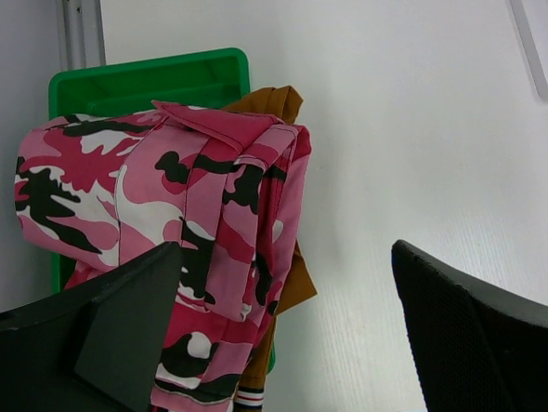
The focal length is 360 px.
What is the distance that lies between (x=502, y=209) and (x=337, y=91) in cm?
25.0

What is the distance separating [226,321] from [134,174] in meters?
0.158

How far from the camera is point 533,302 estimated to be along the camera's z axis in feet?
0.275

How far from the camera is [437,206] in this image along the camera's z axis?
1.442 ft

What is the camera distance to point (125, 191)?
0.324 meters

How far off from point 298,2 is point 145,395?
0.509 m

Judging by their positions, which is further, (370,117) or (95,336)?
(370,117)

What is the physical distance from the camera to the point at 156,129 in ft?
1.109

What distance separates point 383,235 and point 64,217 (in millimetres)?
352

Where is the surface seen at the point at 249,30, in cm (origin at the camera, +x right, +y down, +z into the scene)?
(-3.4, -24.0, 49.1)

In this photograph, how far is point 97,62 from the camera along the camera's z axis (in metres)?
0.525

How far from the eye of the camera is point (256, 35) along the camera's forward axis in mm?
489

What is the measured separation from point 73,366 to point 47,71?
57.3 centimetres

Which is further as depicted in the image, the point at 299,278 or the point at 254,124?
the point at 299,278

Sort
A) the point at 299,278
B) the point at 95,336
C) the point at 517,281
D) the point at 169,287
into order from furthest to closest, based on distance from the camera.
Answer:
the point at 517,281
the point at 299,278
the point at 169,287
the point at 95,336

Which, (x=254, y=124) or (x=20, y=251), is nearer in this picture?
(x=254, y=124)

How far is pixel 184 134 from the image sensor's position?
32.2 cm

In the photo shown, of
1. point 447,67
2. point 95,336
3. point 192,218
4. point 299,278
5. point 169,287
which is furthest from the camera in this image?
point 447,67

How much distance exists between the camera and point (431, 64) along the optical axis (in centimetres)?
46.0

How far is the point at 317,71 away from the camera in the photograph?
1.558 feet

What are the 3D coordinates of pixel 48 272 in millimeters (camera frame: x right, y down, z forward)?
(-285, 85, 460)

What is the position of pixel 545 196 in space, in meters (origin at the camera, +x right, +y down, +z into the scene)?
(0.329, -0.011, 0.428)

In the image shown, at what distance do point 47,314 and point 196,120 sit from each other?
0.848ft
